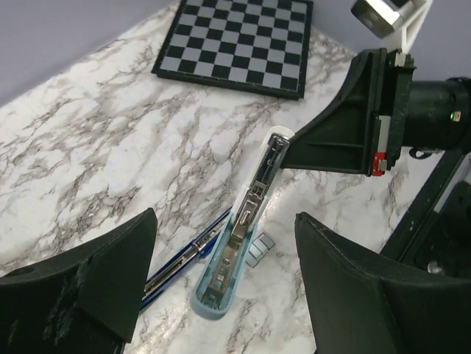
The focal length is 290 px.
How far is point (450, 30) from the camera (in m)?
0.561
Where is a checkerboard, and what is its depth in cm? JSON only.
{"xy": [247, 46], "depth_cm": 63.4}
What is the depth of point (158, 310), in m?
0.423
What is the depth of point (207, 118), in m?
0.572
